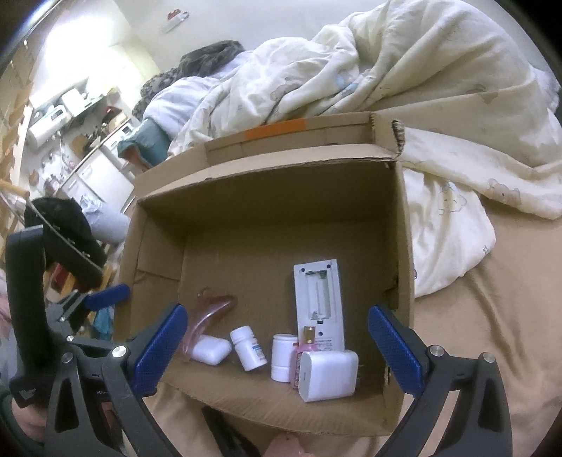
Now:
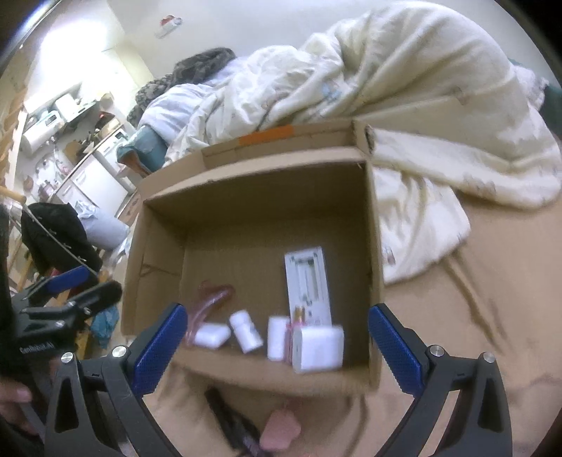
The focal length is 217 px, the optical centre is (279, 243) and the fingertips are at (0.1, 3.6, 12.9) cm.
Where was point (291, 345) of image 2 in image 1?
[298, 369]
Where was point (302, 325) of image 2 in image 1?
[311, 347]
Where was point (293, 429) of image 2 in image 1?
[296, 452]
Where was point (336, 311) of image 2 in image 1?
[350, 332]
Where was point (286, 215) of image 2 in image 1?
[296, 219]
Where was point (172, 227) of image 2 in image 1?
[170, 229]
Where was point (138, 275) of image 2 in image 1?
[131, 281]
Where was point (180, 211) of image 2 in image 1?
[178, 212]
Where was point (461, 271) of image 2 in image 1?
[484, 287]
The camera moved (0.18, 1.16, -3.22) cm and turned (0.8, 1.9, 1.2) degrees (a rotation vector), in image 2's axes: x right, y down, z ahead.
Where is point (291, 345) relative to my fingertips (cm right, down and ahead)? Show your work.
Same point in image 1: (298, 369)
Lens distortion: too large to triangulate
Estimated depth ≈ 20.1 cm
Right of the camera ≈ 1.2 cm
Down from the camera ≈ 10.2 cm
Offset = (right, down, depth) − fingertips = (1.2, 10.2, 20.1) − (0.1, 3.6, 12.9) = (1.1, 6.6, 7.2) cm
Would the fingertips close on that exact spot? no
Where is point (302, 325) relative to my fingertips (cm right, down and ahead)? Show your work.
Same point in image 1: (311, 347)
Lens distortion: too large to triangulate
Estimated depth ≈ 20.8 cm
Right of the camera ≈ 2.4 cm
Down from the camera ≈ 8.3 cm
Offset = (right, down, depth) − fingertips = (2.4, 8.3, 20.8) − (0.1, 3.6, 12.9) = (2.3, 4.7, 7.9) cm
Would the fingertips close on that exact spot? no
